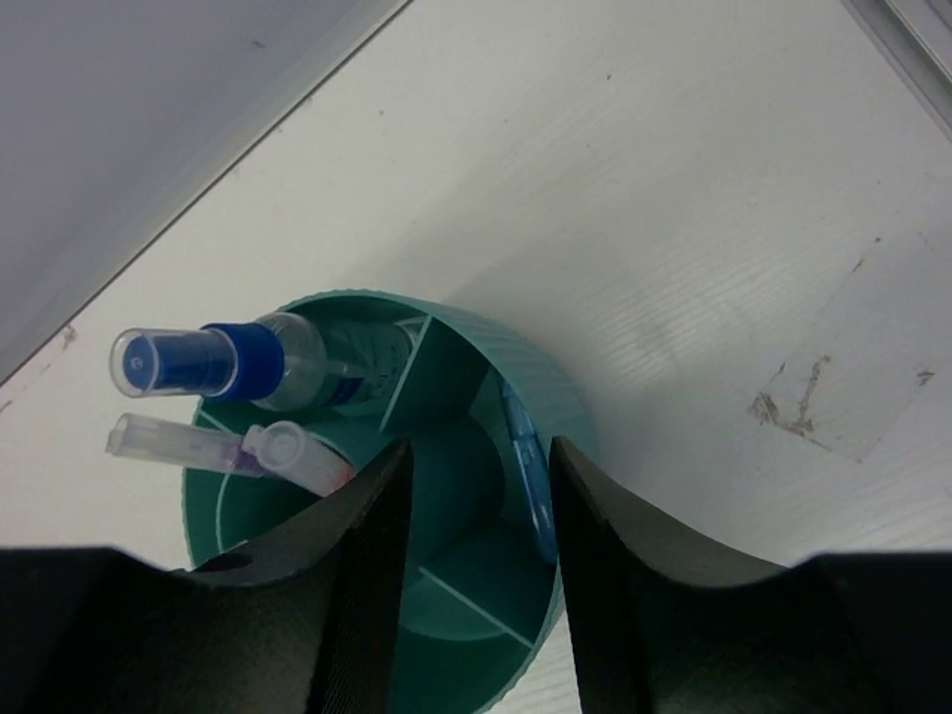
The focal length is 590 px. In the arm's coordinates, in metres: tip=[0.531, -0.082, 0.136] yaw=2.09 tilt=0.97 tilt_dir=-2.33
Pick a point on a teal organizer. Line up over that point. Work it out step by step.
Teal organizer: pixel (481, 606)
Spot straight below the gripper: (572, 417)
Error right in the picture ≈ -0.012 m
Error up in the picture ≈ -0.054 m
Picture right, in the arm's axes = (cos(yaw), sin(yaw)) = (cos(2.09), sin(2.09)) = (-0.496, 0.868)
Picture up, in the arm's axes = (-sin(yaw), cos(yaw)) = (-0.868, -0.496)
Move = error right × picture right + error up × picture up = -0.012 × (-0.496, 0.868) + (-0.054) × (-0.868, -0.496) = (0.053, 0.016) m
Goal = tip + move = (0.531, -0.082) + (0.053, 0.016) = (0.584, -0.066) m
Distance to move = √(0.053² + 0.016²) = 0.055 m
Lined up already (within 0.02 m)? 0.055 ≥ 0.02, so no
